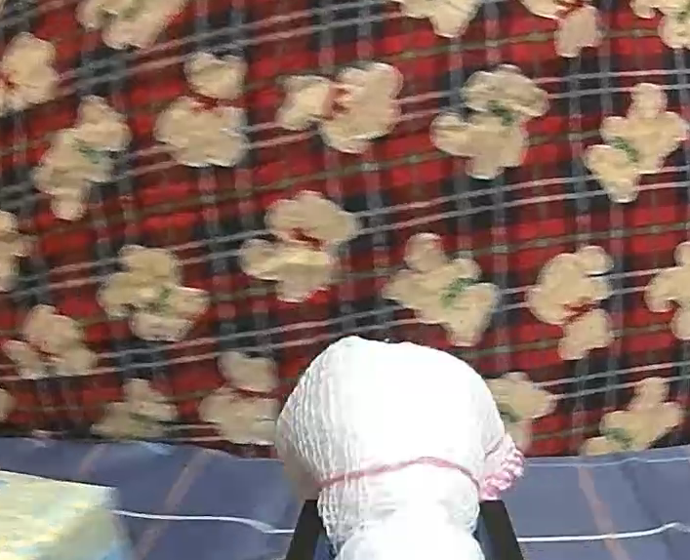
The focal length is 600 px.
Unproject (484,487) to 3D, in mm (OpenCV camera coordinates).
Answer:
(27, 41, 111)

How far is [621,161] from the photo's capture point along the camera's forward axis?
1.232ft

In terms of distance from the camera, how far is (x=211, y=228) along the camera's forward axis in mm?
398

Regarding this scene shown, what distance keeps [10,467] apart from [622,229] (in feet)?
1.604

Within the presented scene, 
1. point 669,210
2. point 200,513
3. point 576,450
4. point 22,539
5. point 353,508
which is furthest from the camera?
point 576,450

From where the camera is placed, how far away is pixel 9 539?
219 mm

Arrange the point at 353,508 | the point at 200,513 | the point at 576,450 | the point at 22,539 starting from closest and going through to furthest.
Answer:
the point at 353,508 < the point at 22,539 < the point at 200,513 < the point at 576,450

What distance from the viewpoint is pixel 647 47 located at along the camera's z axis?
1.178 feet

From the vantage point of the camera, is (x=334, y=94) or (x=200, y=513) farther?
(x=334, y=94)

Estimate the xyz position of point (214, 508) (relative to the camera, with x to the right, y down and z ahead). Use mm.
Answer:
(-84, 141, 351)

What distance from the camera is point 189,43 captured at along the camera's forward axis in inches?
14.58

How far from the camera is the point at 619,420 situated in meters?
0.404

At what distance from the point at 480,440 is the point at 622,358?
0.333 m

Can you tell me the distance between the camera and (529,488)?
365mm

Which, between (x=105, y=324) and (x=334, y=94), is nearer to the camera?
(x=334, y=94)

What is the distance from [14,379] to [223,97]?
0.918 feet

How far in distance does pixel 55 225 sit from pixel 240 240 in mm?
143

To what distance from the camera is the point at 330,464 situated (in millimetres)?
108

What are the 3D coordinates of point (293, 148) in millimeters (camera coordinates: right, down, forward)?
(-34, -86, 384)

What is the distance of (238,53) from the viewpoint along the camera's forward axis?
0.371 meters

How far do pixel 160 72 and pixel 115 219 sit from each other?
0.344 ft

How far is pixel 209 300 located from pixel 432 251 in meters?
0.156

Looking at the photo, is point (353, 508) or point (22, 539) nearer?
point (353, 508)
